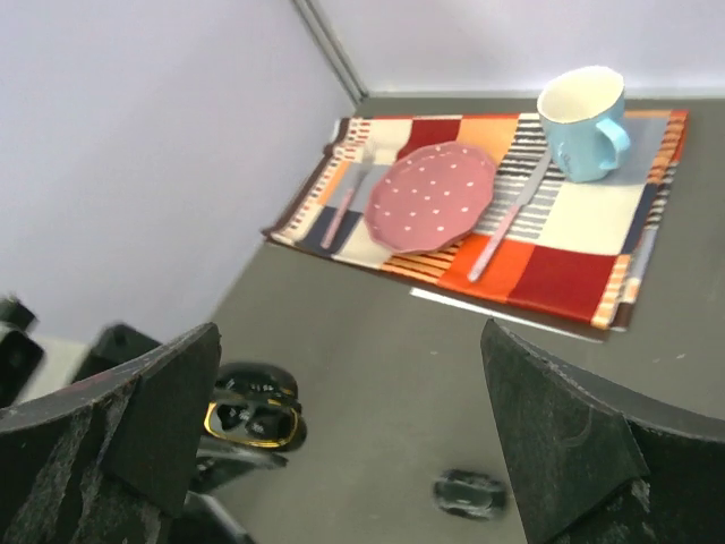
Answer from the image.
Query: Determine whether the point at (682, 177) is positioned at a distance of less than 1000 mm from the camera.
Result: Yes.
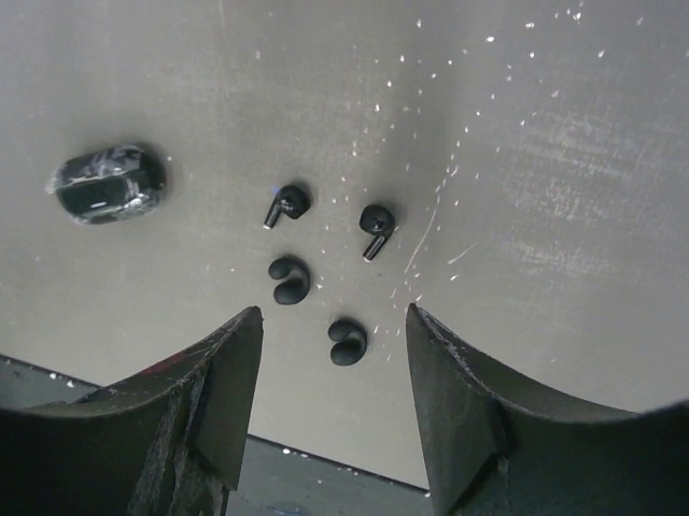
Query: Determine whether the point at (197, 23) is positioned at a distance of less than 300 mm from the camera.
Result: Yes.
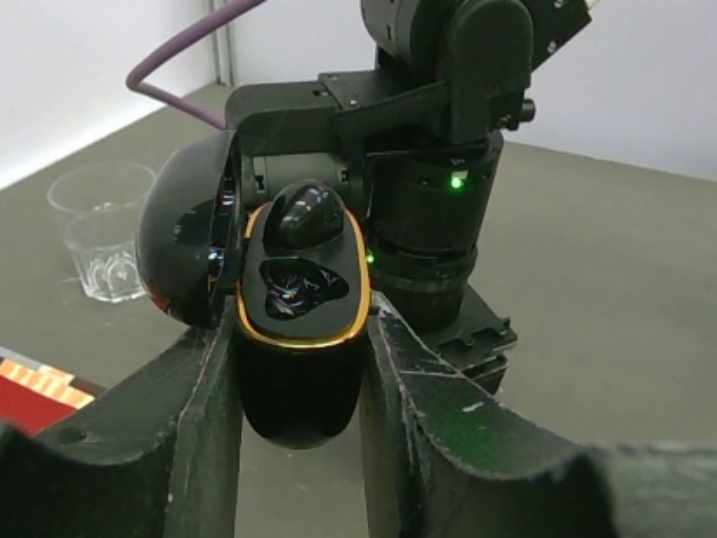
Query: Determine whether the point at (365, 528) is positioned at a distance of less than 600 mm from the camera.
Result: Yes.
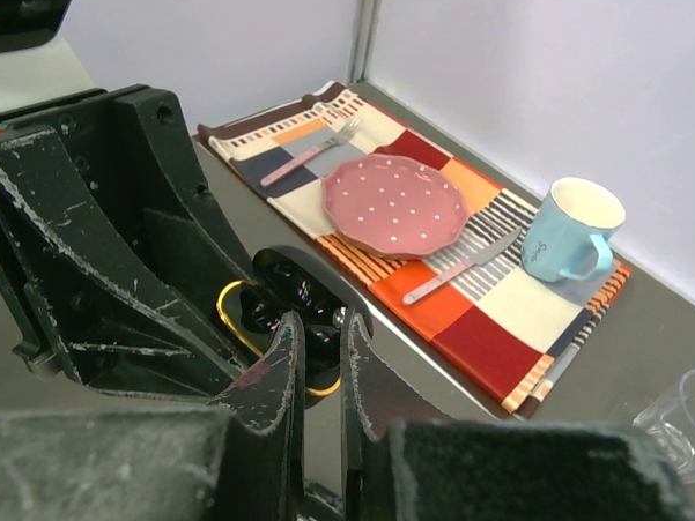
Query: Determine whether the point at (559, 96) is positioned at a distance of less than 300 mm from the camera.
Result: No.
